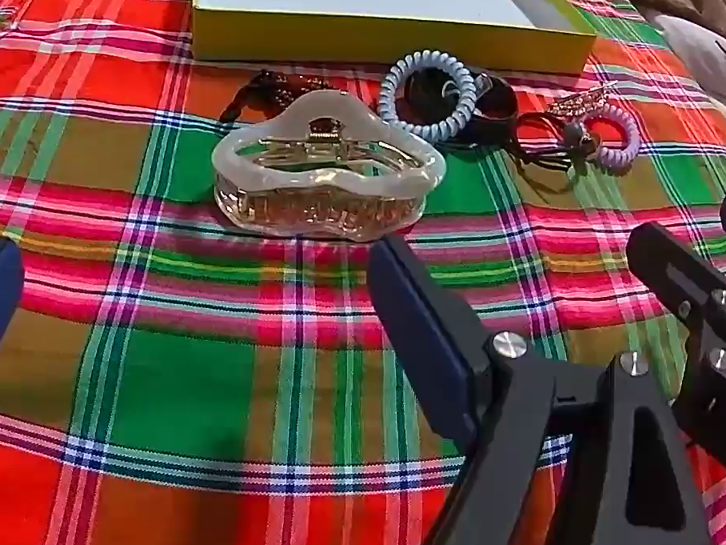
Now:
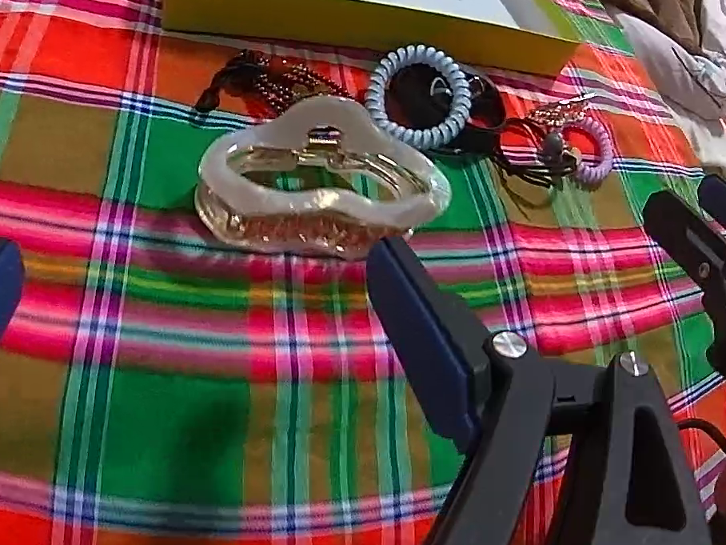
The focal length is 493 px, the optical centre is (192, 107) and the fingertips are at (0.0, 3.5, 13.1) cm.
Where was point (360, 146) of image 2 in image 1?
[360, 134]
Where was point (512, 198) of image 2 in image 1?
[529, 185]
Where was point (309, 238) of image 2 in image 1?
[317, 220]
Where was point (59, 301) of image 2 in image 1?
[90, 274]
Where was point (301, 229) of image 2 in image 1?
[306, 209]
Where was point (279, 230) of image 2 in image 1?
[288, 213]
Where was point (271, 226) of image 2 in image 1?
[279, 209]
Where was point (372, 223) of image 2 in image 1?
[369, 196]
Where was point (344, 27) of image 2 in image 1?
[360, 45]
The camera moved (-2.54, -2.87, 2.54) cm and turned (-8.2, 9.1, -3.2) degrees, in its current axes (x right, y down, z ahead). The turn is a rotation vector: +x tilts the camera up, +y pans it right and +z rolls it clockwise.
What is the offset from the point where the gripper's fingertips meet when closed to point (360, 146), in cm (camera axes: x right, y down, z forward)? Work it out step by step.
Match in image 1: (360, 134)
Lens distortion: small
With the camera's turn undone = (360, 134) rotated by (8.2, -9.1, 3.2) degrees = (277, 70)
Disparity in x = 277 - 360 = -83 px
Pixels from centre = 277 - 192 = 85 px
Depth = (focal length · move right - pixels from centre · move ahead) / disparity = (493 · (-2.54) - 85 · 2.54) / (-83) = (-1252.22 - 215.9) / (-83) = -1468.12 / (-83) = 17.7 cm
Right of the camera ≈ 6.3 cm
Down from the camera ≈ 1.5 cm
From the fingertips = (right, down, depth) - fingertips = (6.3, 1.5, 17.7) - (0.0, 3.5, 13.1) = (6.3, -2.0, 4.6) cm
Between the fingers? no
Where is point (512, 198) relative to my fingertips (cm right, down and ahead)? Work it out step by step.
Match in image 1: (529, 185)
Lens distortion: large, but it mostly cancels out here
With the camera's turn undone = (529, 185) rotated by (8.2, -9.1, 3.2) degrees = (419, 125)
Disparity in x = 419 - 512 = -93 px
Pixels from centre = 419 - 192 = 227 px
Depth = (focal length · move right - pixels from centre · move ahead) / disparity = (493 · (-2.54) - 227 · 2.54) / (-93) = (-1252.22 - 576.58) / (-93) = -1828.8 / (-93) = 19.7 cm
Right of the camera ≈ 15.3 cm
Down from the camera ≈ 4.4 cm
From the fingertips = (right, down, depth) - fingertips = (15.3, 4.4, 19.7) - (0.0, 3.5, 13.1) = (15.3, 0.9, 6.6) cm
Between the fingers? no
